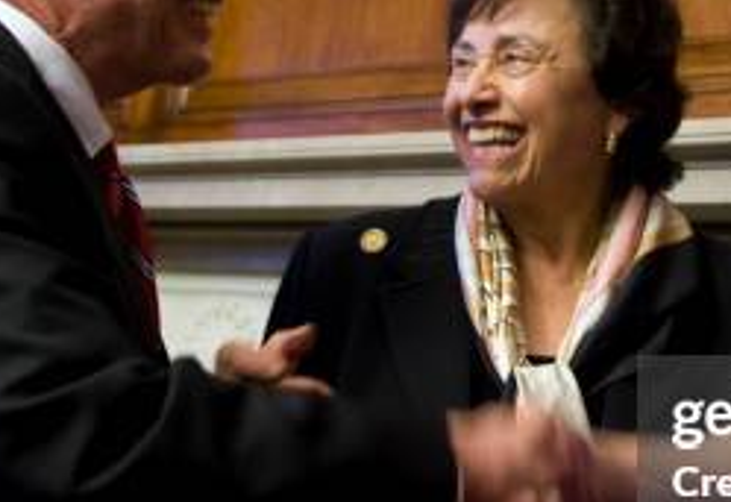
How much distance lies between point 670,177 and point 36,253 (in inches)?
37.2

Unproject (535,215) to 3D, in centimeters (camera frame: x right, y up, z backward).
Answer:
(21, 4, -172)

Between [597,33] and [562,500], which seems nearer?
[562,500]

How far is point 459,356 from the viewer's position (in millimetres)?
1585

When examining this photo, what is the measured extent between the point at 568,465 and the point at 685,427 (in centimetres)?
27

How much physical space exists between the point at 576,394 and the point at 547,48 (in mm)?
456

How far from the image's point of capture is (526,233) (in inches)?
68.1

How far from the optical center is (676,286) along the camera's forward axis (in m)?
1.57

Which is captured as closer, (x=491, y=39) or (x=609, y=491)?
(x=609, y=491)

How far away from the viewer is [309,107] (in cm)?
282

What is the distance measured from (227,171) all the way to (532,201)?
1050 mm

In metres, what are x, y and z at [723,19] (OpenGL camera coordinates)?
(0.59, 0.38, -2.29)

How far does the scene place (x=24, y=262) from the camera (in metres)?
1.05

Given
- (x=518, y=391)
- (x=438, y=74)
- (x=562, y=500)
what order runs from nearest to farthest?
(x=562, y=500) < (x=518, y=391) < (x=438, y=74)

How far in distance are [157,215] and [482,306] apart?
1.32 m

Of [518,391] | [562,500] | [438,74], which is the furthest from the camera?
[438,74]

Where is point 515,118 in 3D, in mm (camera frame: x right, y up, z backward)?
(180, 158, -1688)

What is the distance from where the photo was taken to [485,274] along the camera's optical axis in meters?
1.66

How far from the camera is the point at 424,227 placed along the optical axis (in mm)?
1753

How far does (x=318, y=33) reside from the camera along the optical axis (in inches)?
113

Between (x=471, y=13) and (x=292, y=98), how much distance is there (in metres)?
1.11

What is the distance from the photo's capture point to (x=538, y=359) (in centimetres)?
161

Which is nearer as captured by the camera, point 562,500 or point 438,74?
point 562,500
